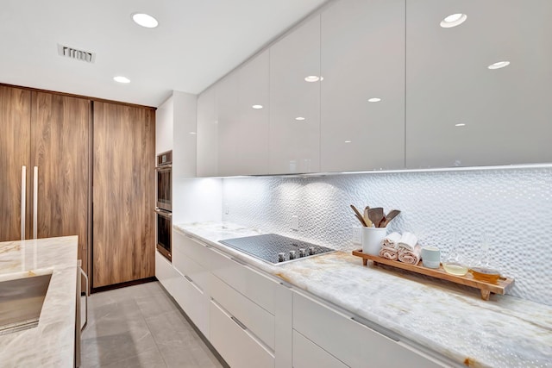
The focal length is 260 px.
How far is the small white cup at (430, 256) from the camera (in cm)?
124.7
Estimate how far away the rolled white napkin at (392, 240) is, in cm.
140.5
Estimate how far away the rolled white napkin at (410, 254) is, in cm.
130.8
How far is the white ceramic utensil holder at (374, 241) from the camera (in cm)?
146.9
